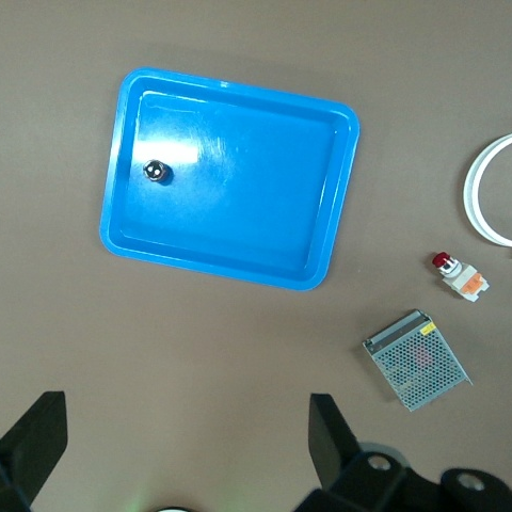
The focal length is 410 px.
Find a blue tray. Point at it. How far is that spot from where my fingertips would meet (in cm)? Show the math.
Where the fingertips would meet: pixel (187, 416), depth ≈ 16.4 cm
Blue tray: pixel (246, 203), depth ≈ 61.1 cm
Forward = object depth - fingertip depth = 61.1 - 16.4 = 44.7 cm
Right of the fingertips ≈ 6.0 cm
Down from the fingertips ≈ -14.7 cm
Total distance = sqrt(forward^2 + right^2 + down^2) = sqrt(44.7^2 + 6.0^2 + (-14.7)^2) = 47.4 cm
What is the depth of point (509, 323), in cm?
62.5
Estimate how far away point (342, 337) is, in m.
0.639
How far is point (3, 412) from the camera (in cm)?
68.2
